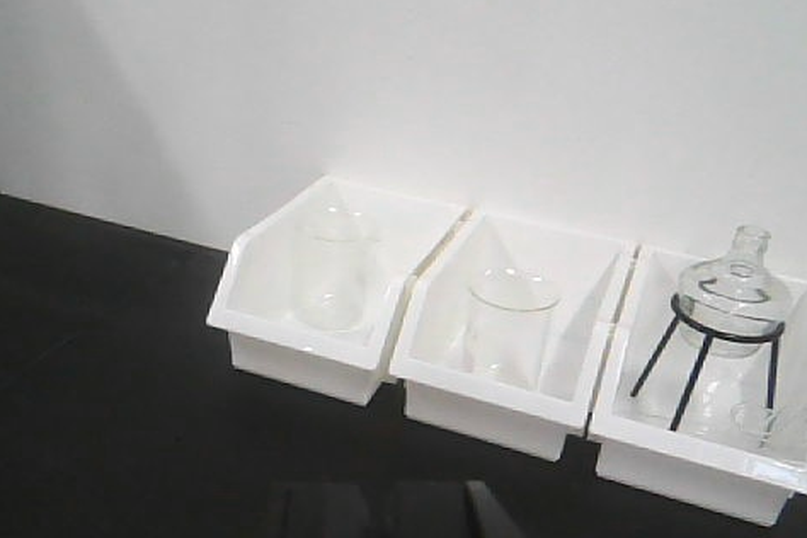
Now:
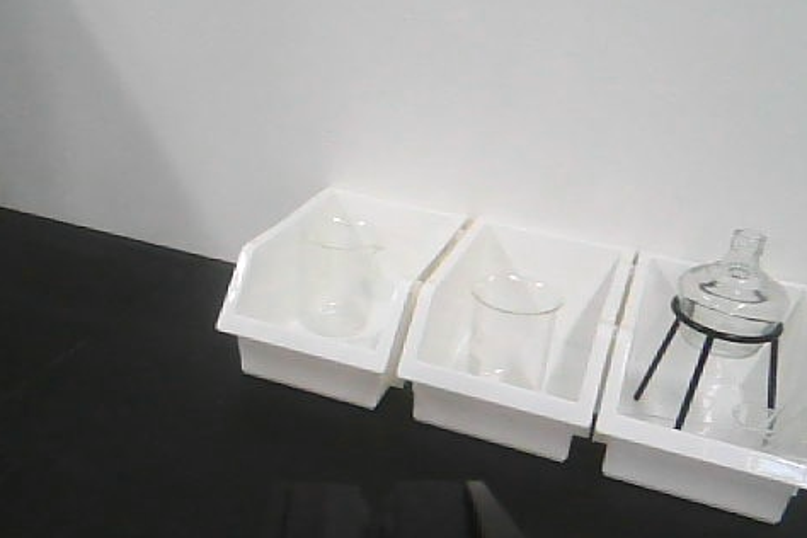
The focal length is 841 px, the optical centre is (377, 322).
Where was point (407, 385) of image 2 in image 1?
[400, 382]
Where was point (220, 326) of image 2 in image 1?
[210, 320]
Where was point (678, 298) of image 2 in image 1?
[678, 296]
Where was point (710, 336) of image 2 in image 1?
[710, 335]
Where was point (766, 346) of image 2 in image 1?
[767, 346]
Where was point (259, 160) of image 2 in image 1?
[255, 149]
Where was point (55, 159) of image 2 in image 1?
[49, 145]
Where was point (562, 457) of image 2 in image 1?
[556, 456]
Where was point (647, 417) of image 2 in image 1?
[643, 417]
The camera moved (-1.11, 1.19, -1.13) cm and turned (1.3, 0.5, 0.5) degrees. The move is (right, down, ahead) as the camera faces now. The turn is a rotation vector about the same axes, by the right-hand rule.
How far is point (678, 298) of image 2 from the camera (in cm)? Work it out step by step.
Same point in image 1: (678, 296)
Lens distortion: small
With the camera's turn undone = (678, 296) rotated by (-1.3, -0.5, -0.5) degrees = (669, 313)
Parallax in y = 313 − 298 = 15 px
Pixels from centre = 313 − 322 = -9 px
Depth = (focal length × move down − pixels from centre × move ahead) / parallax = (841 × 1.19 − (-9) × (-1.13)) / 15 = (1000.79 − 10.17) / 15 = 990.62 / 15 = 66.0 cm
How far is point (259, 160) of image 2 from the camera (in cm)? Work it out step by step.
Same point in image 1: (255, 149)
Lens distortion: small
With the camera's turn undone = (255, 149) rotated by (-1.3, -0.5, -0.5) degrees = (247, 170)
Parallax in x = 247 − 259 = -12 px
Pixels from centre = 247 − 377 = -130 px
Depth = (focal length × move right − pixels from centre × move ahead) / parallax = (841 × (-1.11) − (-130) × (-1.13)) / (-12) = (-933.51 − 146.9) / (-12) = -1080.41 / (-12) = 90.0 cm
